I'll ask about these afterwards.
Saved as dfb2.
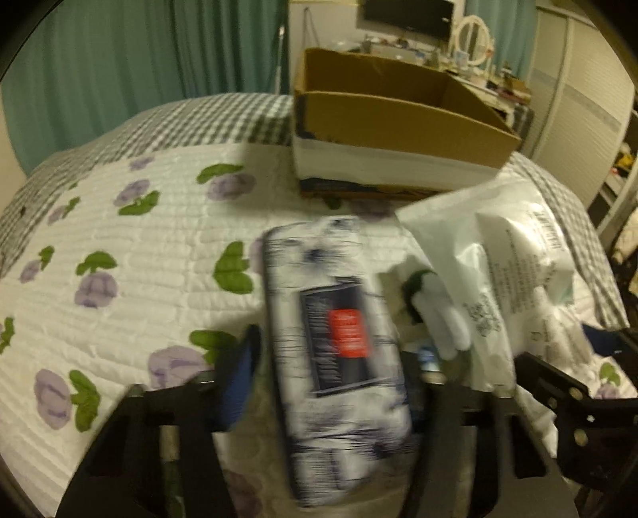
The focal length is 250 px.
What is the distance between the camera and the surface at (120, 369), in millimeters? around 117 millimeters
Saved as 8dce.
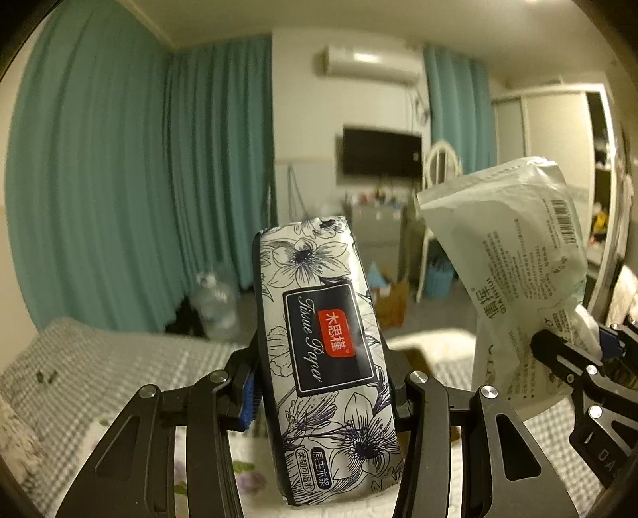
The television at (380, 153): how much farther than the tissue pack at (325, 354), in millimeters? around 1747 millimeters
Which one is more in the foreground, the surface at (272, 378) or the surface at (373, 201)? the surface at (272, 378)
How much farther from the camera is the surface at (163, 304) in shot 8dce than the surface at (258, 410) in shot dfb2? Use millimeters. 1406 millimeters
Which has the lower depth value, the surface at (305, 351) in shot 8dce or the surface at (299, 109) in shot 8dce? the surface at (305, 351) in shot 8dce
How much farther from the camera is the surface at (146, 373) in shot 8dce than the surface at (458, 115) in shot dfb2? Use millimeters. 217 millimeters
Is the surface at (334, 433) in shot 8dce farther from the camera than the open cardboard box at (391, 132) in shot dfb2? no
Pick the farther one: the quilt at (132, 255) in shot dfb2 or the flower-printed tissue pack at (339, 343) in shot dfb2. the quilt
